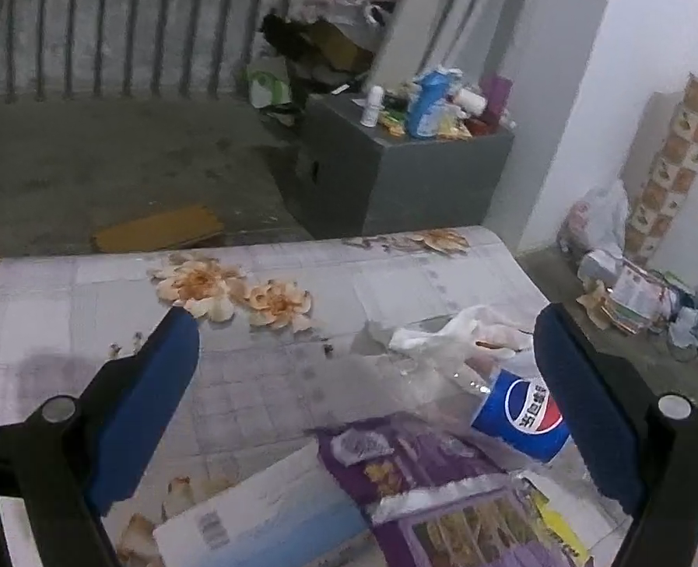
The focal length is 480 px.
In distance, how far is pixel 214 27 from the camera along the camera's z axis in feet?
6.618

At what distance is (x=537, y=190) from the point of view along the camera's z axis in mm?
1485

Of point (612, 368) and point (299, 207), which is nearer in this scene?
point (612, 368)

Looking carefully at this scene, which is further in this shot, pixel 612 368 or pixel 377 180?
pixel 377 180

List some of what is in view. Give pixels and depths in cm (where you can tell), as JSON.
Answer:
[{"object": "Pepsi bottle", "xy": [521, 415], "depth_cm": 36.8}, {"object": "white plastic bag", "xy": [460, 333]}, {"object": "balcony railing", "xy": [93, 34], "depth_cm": 177.0}, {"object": "floral cloth", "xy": [39, 314], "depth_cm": 40.1}, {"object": "purple snack bag", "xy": [466, 540], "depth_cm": 21.8}]

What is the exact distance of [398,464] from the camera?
10.02 inches

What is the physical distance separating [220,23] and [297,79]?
1.900 ft

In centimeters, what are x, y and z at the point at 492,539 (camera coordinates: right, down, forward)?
(7.4, 14.3, 22.5)

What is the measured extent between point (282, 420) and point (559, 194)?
1.452 meters

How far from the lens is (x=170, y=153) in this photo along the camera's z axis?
1.700 meters

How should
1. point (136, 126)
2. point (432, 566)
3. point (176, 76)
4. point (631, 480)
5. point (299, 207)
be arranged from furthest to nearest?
point (176, 76), point (136, 126), point (299, 207), point (432, 566), point (631, 480)

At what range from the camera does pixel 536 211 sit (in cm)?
153.1

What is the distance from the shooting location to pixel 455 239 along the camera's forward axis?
652 mm

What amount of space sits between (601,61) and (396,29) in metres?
0.660

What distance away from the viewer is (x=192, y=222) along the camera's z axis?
42.38 inches

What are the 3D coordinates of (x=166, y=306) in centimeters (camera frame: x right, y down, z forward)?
(-18.2, 2.8, 45.9)

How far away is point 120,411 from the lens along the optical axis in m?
0.082

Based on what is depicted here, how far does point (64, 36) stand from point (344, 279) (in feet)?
6.772
